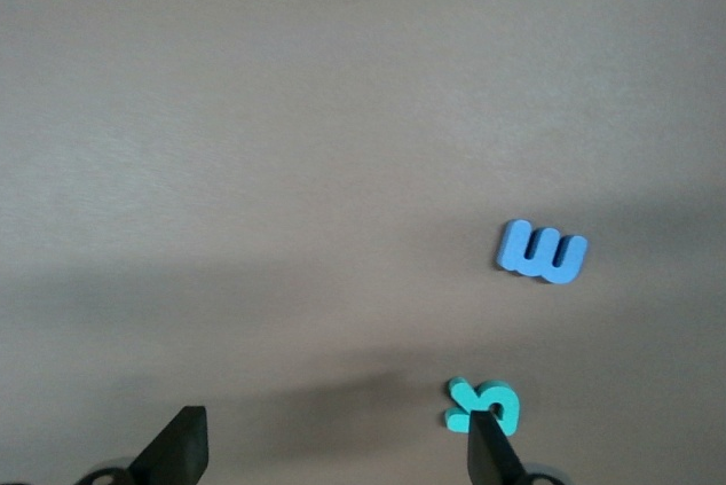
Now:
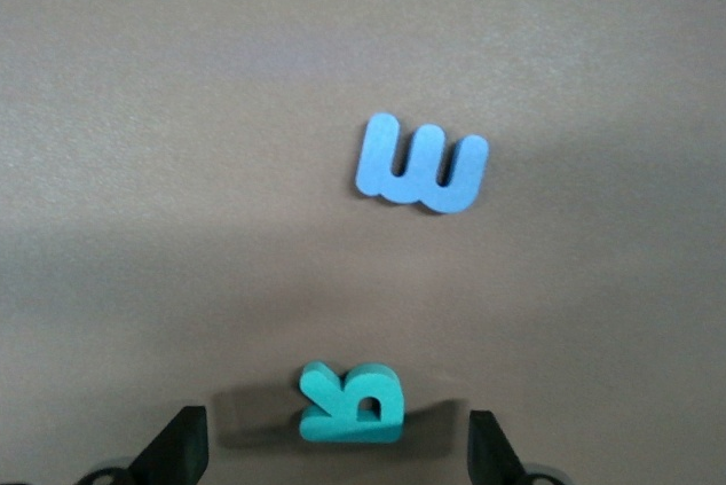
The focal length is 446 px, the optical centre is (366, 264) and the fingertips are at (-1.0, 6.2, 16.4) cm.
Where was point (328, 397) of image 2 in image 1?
[468, 401]
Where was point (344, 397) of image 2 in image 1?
[479, 402]
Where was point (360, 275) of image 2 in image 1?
[494, 321]
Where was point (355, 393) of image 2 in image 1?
[487, 400]
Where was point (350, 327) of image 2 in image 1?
[484, 355]
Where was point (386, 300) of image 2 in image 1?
[510, 338]
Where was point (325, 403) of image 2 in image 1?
[466, 405]
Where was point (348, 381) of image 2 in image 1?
[482, 391]
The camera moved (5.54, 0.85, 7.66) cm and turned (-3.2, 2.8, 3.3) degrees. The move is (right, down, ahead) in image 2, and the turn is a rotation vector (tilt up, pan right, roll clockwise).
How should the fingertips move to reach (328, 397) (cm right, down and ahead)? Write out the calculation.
In image 1: (468, 401)
Lens distortion: small
With the camera's turn undone = (468, 401) rotated by (3.2, -2.8, -3.3) degrees = (451, 368)
Disparity in x = 451 − 328 = 123 px
Pixels from centre = 451 − 366 = 85 px
Depth = (focal length × move right − pixels from centre × move ahead) ÷ disparity = (446 × 5.54 − 85 × 7.66) ÷ 123 = (2470.84 − 651.1) ÷ 123 = 1819.74 ÷ 123 = 14.8 cm
Right of the camera = (x − centre x) × depth ÷ focal length = (328 − 366) × 14.8 ÷ 446 = -1.3 cm
Down from the camera = (y − centre y) × depth ÷ focal length = (397 − 264) × 14.8 ÷ 446 = 4.4 cm
From the fingertips = (right, down, depth) − fingertips = (-1.3, 4.4, 14.8) − (-1.0, 6.2, 16.4) = (-0.3, -1.8, -1.6) cm
If I closed now, would that point be between the fingertips? no
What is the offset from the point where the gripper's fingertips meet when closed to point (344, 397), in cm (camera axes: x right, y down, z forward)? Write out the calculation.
In image 1: (479, 402)
Lens distortion: small
With the camera's turn undone = (479, 402) rotated by (3.2, -2.8, -3.3) degrees = (461, 368)
Disparity in x = 461 − 344 = 117 px
Pixels from centre = 461 − 366 = 95 px
Depth = (focal length × move right − pixels from centre × move ahead) ÷ disparity = (446 × 5.54 − 95 × 7.66) ÷ 117 = (2470.84 − 727.7) ÷ 117 = 1743.14 ÷ 117 = 14.9 cm
Right of the camera = (x − centre x) × depth ÷ focal length = (344 − 366) × 14.9 ÷ 446 = -0.7 cm
Down from the camera = (y − centre y) × depth ÷ focal length = (397 − 264) × 14.9 ÷ 446 = 4.4 cm
From the fingertips = (right, down, depth) − fingertips = (-0.7, 4.4, 14.9) − (-1.0, 6.2, 16.4) = (0.3, -1.8, -1.5) cm
If I closed now, would that point be between the fingertips? no
